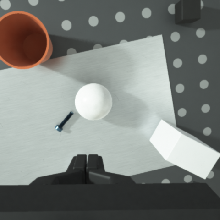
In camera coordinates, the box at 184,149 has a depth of 340mm.
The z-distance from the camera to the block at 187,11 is 366mm.
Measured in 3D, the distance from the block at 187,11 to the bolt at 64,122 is 299mm.
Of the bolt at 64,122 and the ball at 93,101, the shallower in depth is the ball.
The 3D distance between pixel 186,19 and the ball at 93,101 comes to 216mm.
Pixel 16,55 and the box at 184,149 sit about 315mm from each other.
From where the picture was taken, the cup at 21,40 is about 371mm away.
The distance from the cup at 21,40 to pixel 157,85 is 266mm.
